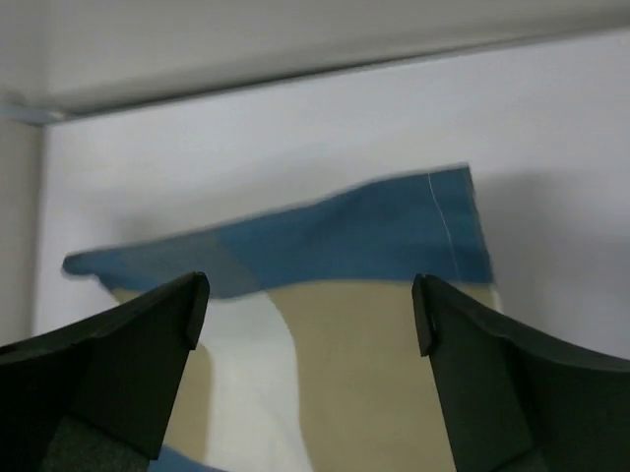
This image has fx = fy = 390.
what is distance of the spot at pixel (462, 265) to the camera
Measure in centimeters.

28.2 centimeters

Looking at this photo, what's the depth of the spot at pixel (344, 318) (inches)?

13.4 inches

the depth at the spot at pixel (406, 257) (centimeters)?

30.3 centimeters

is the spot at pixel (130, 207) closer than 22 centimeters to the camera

no

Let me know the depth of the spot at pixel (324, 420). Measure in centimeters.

34.9 centimeters

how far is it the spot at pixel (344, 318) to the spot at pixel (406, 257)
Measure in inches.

3.2 inches

